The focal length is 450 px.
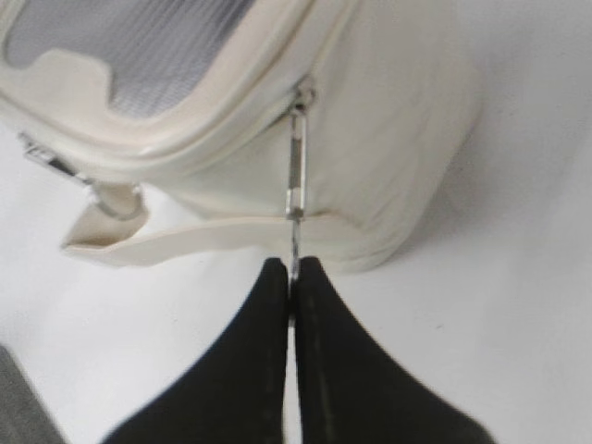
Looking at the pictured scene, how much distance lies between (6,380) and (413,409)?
0.257 m

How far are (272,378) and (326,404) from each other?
0.011 m

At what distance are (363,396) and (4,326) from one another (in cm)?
26.2

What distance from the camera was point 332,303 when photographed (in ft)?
0.312

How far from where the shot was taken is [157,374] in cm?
20.5

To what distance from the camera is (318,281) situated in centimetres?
10.5

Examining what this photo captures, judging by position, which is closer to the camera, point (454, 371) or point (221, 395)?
point (221, 395)

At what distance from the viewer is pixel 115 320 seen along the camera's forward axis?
0.735ft

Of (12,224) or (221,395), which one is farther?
(12,224)

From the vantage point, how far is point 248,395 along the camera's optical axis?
0.214 ft

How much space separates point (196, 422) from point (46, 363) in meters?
0.219

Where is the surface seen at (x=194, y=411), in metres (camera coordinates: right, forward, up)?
(-0.014, 0.061, -0.028)

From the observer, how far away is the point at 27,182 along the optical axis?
28.1 centimetres

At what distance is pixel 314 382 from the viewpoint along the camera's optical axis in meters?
0.069

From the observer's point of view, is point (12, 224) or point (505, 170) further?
point (12, 224)

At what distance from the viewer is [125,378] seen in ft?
0.696

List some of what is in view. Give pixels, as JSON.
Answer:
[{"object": "zipper", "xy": [296, 166]}]

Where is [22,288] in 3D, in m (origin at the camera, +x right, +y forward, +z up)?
(-0.155, 0.257, -0.047)
